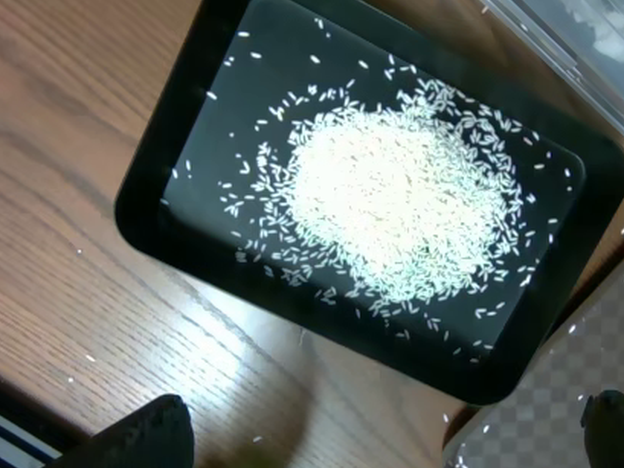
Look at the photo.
- viewer distance to the spot at (14, 218): 360 mm.
- range the spot at (565, 392) to the spot at (17, 429): 379 mm.
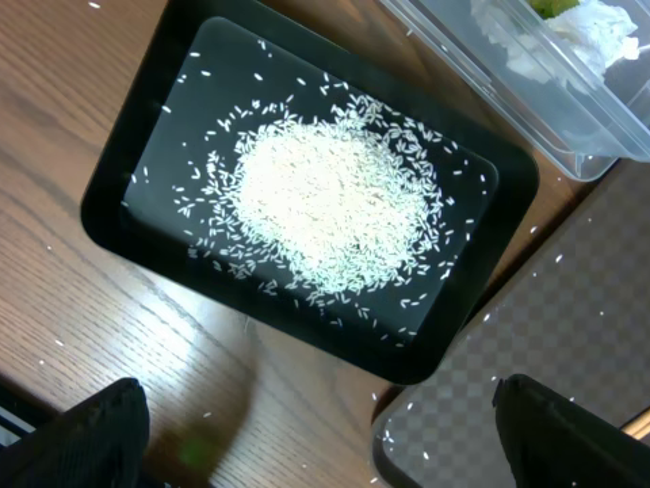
- viewer distance to the spot at (146, 237): 331 mm.
- range the spot at (576, 453) to the spot at (304, 359): 301 mm.
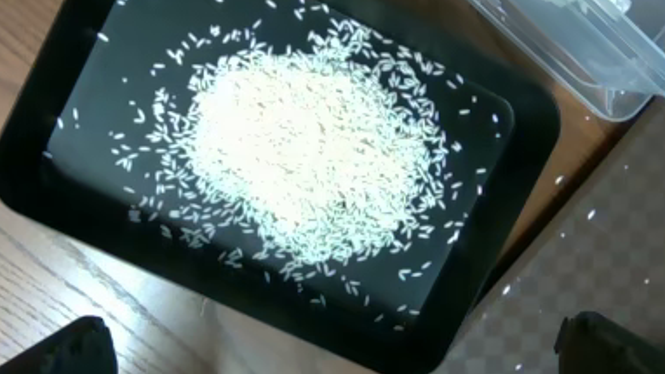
- viewer distance to the spot at (530, 152): 336 mm.
- range the spot at (530, 152) to the spot at (314, 7): 155 mm.
